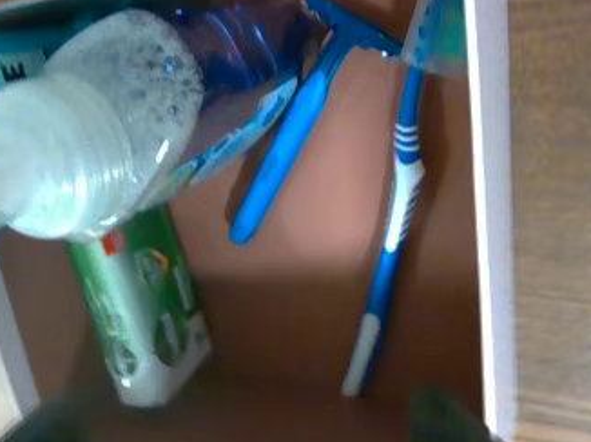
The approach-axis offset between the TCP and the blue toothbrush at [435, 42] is 14 centimetres.
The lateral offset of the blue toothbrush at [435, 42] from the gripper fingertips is 7 centimetres right.
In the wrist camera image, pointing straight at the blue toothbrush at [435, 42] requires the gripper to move up.
